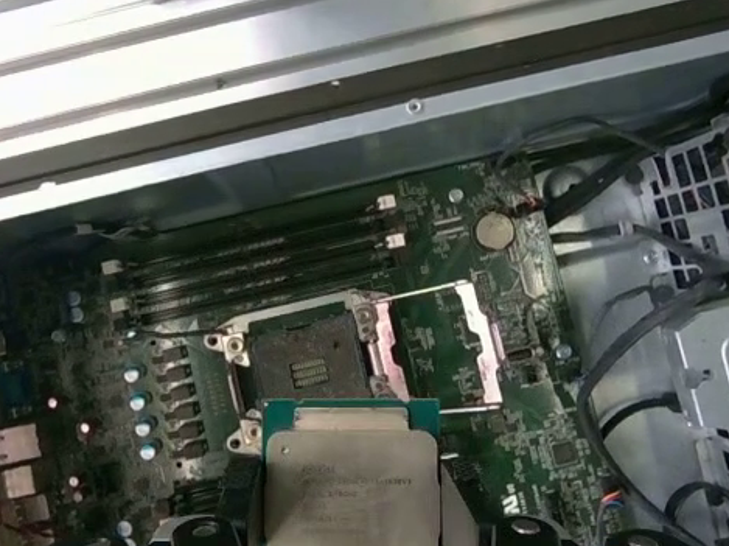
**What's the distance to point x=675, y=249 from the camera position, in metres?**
0.335 metres

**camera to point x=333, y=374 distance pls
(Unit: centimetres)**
32.9 centimetres

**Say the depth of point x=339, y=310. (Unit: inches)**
13.0 inches

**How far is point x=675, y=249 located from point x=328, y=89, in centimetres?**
23.2 centimetres

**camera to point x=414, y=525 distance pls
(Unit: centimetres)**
15.6 centimetres

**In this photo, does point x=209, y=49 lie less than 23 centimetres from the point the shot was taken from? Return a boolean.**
false

